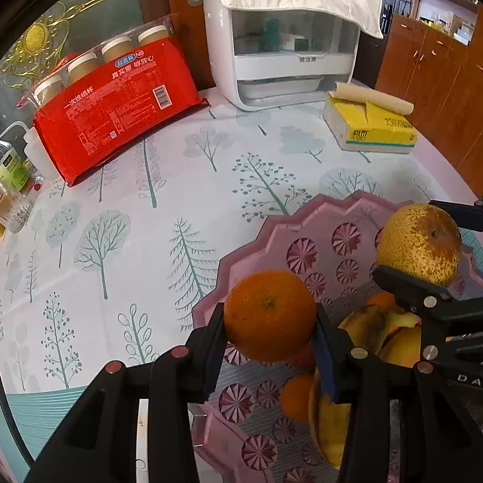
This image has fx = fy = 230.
Question: How much jaw opening does the orange seen at (x=270, y=312) require? Roughly is fine.
Answer: I'd say 4 centimeters.

Question: Estimate the distance from the camera to the yellow pear seen at (x=420, y=239). Roughly is fine.
Answer: Somewhere near 11 centimeters.

Question: Between the orange seen at (x=270, y=312) and the red package, which is further from where the shot was taken?
Answer: The red package is the farther one.

